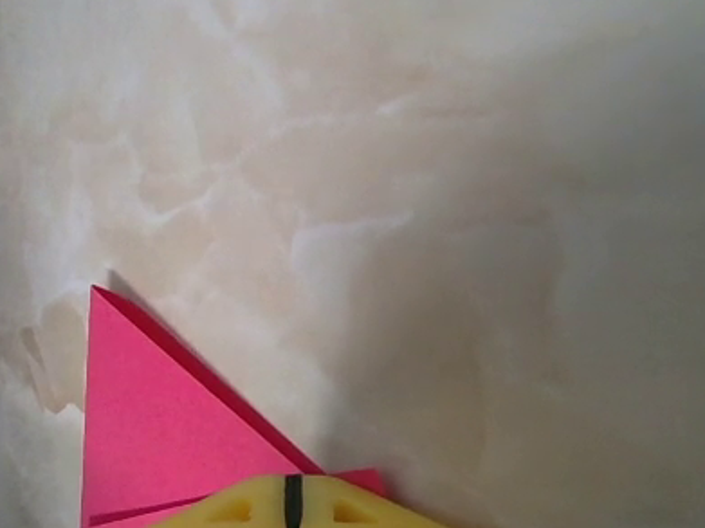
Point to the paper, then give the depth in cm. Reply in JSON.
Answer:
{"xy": [157, 438], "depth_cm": 12.1}

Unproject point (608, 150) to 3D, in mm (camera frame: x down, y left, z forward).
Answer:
(-10, -22, 63)

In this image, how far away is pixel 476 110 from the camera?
72 mm

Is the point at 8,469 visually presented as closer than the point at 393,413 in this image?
No

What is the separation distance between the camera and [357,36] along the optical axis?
0.081 metres

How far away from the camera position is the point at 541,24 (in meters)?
0.066

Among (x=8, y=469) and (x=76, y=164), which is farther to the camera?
(x=8, y=469)

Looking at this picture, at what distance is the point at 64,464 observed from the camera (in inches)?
6.47

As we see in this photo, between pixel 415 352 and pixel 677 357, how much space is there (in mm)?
29

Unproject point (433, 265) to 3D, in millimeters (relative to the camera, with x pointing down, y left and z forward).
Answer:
(0, -9, 79)

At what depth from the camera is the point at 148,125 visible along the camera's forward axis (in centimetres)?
11.6

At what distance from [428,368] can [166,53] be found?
0.215 ft

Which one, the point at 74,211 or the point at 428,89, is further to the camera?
the point at 74,211

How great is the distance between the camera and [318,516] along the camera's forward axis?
7.9 centimetres

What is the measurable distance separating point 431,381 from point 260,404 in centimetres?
3.3

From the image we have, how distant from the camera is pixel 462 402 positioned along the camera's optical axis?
7.9 centimetres

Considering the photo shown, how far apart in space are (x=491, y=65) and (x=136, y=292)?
81 millimetres

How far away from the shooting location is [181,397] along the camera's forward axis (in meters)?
0.114
